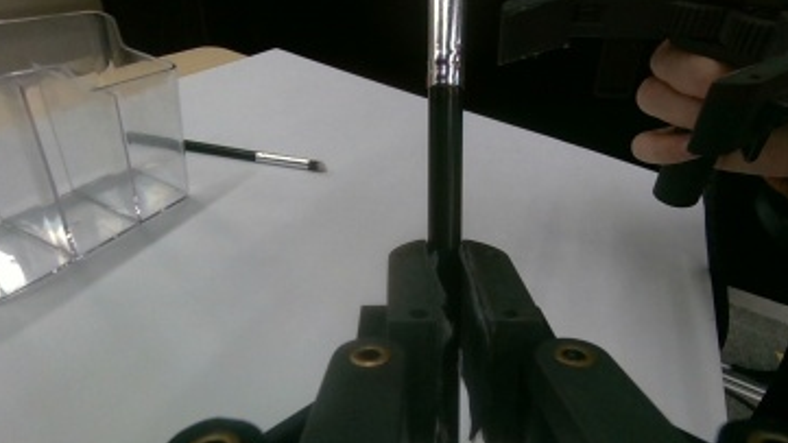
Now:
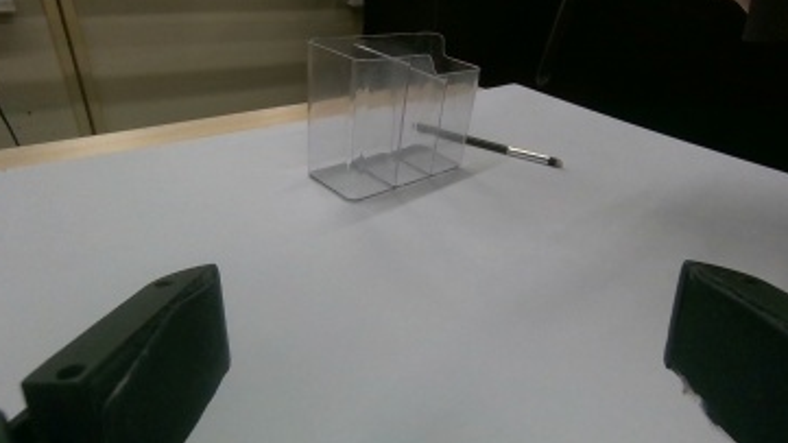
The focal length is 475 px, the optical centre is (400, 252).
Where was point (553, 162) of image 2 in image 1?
[314, 166]
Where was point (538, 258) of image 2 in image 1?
[285, 337]
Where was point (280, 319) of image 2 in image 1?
out of view
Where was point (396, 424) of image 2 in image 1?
out of view
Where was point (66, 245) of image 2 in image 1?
out of view
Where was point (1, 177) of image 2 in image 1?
out of view
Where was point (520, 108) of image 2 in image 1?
[281, 85]
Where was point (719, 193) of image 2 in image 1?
[495, 178]
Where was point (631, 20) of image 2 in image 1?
out of view
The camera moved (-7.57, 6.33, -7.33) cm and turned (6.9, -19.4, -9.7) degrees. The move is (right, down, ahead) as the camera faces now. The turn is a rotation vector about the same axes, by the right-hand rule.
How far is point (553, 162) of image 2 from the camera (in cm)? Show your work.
Same point in image 1: (314, 166)
Lens distortion: small
With the camera's turn undone = (314, 166) rotated by (-6.9, 19.4, 9.7) degrees = (487, 225)
Parallax in x = 487 − 553 = -66 px
Pixels from centre = 487 − 400 = 87 px
Depth = (focal length × move right − pixels from centre × move ahead) / parallax = (475 × (-7.57) − 87 × (-7.33)) / (-66) = (-3595.75 − (-637.71)) / (-66) = -2958.04 / (-66) = 44.8 cm
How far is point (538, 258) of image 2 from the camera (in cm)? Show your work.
Same point in image 1: (285, 337)
Lens distortion: small
With the camera's turn undone = (285, 337) rotated by (-6.9, 19.4, 9.7) degrees = (429, 387)
Parallax in y = 387 − 258 = 129 px
Pixels from centre = 387 − 252 = 135 px
Depth = (focal length × move down − pixels from centre × move ahead) / parallax = (475 × 6.33 − 135 × (-7.33)) / 129 = (3006.75 − (-989.55)) / 129 = 3996.3 / 129 = 31.0 cm
